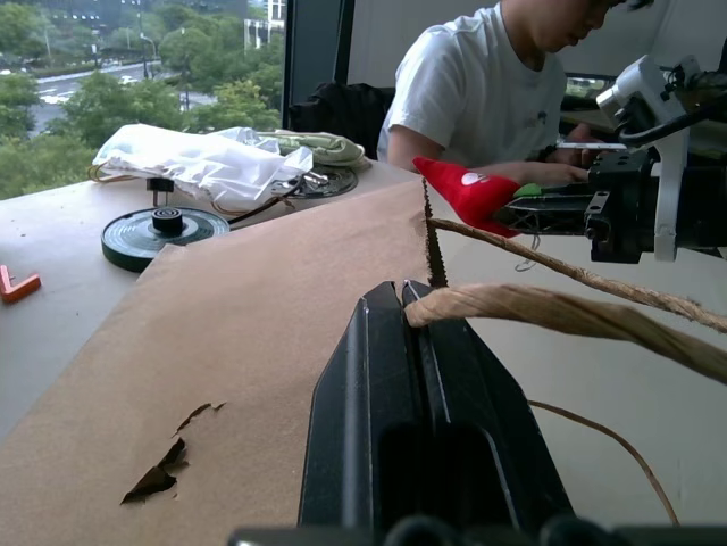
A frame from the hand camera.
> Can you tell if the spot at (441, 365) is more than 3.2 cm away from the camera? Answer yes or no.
Yes.
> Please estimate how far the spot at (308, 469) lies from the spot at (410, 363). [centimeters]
2.0
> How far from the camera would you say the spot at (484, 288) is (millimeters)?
67
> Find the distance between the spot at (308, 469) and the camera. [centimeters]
6.1
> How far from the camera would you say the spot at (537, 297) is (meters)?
0.063
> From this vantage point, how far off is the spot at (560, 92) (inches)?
35.8
